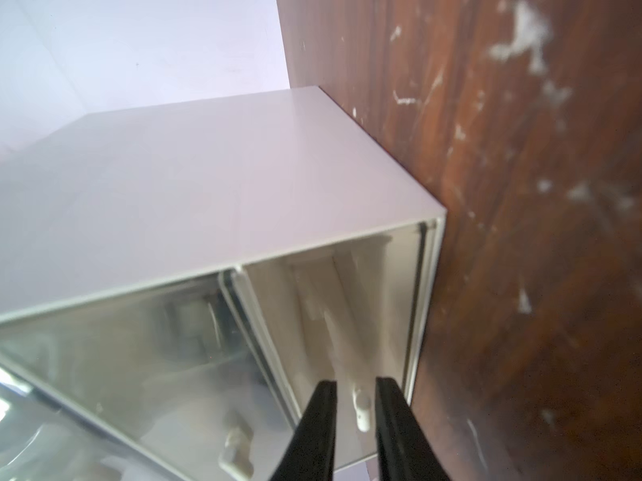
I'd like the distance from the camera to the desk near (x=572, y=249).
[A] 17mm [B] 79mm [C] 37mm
C
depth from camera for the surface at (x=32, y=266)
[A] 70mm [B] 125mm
A
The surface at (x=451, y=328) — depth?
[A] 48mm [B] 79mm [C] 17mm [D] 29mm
B
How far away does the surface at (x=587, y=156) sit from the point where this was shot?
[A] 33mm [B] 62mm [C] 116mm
A
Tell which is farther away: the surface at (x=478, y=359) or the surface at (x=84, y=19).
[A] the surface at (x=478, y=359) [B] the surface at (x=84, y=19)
B
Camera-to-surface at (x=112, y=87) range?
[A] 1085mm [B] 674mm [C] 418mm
C
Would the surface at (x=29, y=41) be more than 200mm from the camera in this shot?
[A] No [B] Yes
B
